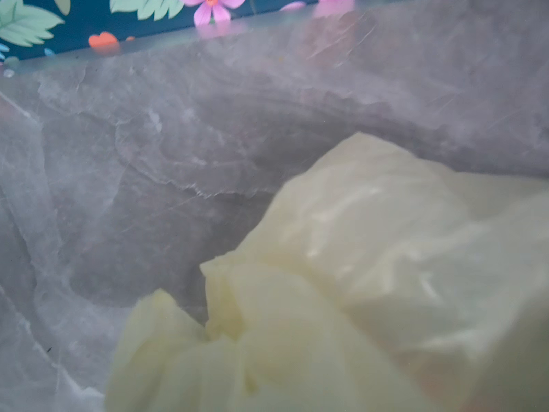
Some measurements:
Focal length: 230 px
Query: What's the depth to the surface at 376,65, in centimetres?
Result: 20.5
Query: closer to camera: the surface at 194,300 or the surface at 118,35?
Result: surface at 194,300
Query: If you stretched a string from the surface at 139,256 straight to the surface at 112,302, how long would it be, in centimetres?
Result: 3.6
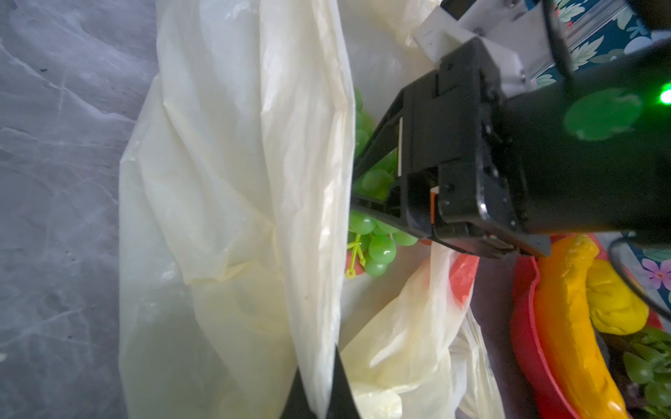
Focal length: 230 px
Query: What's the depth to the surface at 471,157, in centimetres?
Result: 7.3
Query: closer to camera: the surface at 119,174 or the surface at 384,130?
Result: surface at 384,130
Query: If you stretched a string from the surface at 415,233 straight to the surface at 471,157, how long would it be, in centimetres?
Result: 3.3
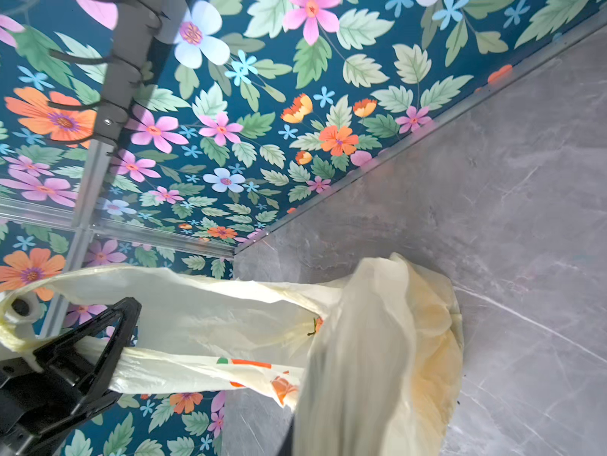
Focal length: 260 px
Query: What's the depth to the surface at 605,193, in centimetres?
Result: 23.9
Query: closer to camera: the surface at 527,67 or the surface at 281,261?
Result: surface at 527,67
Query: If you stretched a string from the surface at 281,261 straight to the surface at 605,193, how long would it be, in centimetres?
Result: 57.1
